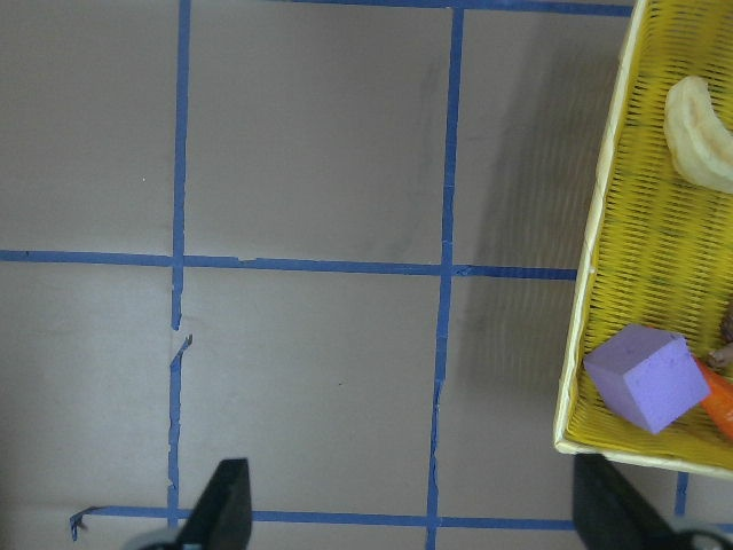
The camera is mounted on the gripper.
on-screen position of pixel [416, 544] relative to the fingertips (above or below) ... below
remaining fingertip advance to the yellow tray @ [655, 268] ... 32.9 cm
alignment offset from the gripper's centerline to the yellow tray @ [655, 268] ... 24.5 cm to the right, then 3.1 cm up
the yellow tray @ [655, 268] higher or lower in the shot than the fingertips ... higher
